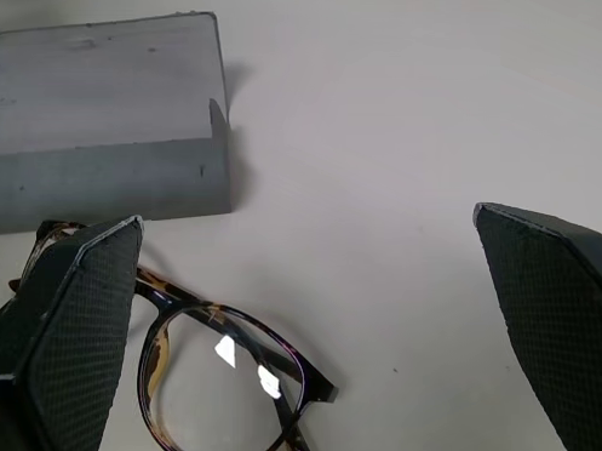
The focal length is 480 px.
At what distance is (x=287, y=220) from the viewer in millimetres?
204

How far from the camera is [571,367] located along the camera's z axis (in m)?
0.074

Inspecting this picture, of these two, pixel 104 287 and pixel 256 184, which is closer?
pixel 104 287

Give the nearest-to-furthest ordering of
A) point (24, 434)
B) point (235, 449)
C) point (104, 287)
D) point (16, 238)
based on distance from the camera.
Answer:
point (24, 434) < point (104, 287) < point (235, 449) < point (16, 238)

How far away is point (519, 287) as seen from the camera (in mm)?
89

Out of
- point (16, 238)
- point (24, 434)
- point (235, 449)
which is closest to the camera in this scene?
point (24, 434)

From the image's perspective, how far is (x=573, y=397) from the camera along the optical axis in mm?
74

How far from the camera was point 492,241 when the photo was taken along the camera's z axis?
0.098 meters

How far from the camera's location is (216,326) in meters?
0.171

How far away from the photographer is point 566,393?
76 millimetres

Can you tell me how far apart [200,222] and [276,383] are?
79 mm

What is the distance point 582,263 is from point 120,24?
0.231m

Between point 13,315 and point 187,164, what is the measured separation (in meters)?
0.131

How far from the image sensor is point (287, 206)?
0.686 ft

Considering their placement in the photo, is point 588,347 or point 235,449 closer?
point 588,347

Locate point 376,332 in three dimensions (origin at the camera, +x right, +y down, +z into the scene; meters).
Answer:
(0.026, 0.037, 0.171)

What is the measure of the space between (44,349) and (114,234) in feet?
0.098

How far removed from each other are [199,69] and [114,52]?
45 millimetres

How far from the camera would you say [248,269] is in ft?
0.619

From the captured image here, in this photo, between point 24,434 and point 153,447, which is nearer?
point 24,434

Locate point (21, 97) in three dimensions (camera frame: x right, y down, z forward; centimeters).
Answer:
(-15.2, -6.9, 24.4)

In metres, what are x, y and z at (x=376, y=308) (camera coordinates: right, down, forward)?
(0.027, 0.030, 0.176)

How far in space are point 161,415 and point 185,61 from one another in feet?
0.572
